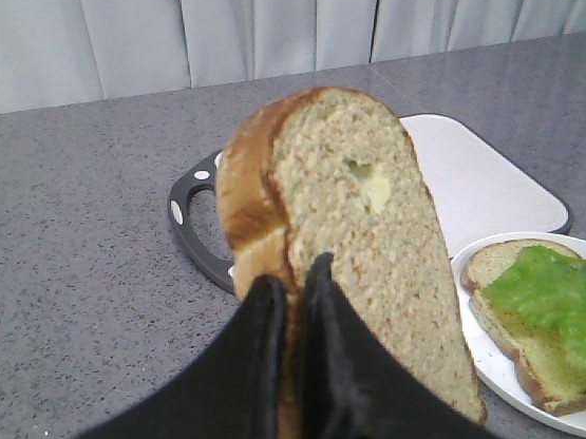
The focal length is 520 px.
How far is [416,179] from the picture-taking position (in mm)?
180

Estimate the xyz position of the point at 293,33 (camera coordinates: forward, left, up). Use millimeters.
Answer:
(725, 0, 264)

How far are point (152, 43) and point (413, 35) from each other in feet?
1.29

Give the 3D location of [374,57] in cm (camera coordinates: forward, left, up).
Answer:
(79.0, -12.6, 25.0)

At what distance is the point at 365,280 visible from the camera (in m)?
0.14

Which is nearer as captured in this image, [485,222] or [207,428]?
[207,428]

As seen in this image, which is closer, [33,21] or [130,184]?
[130,184]

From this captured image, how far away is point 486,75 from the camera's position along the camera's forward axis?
2.458 feet

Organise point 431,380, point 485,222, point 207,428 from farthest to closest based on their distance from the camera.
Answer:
1. point 485,222
2. point 431,380
3. point 207,428

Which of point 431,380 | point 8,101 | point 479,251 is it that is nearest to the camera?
point 431,380

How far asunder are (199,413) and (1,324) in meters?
0.39

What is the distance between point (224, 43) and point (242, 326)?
65.4 centimetres

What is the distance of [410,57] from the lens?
807 millimetres

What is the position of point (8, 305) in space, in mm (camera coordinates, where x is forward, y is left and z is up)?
(408, 218, -66)

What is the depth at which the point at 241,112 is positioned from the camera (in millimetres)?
659

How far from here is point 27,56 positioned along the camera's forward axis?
62.6 cm

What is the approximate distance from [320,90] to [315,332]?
2.80 inches

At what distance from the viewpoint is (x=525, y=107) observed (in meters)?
0.67

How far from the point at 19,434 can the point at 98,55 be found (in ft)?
1.54

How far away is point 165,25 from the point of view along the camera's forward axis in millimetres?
651

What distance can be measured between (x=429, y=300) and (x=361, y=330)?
8.4 centimetres

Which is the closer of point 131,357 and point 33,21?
point 131,357

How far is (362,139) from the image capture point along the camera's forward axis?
15.5cm
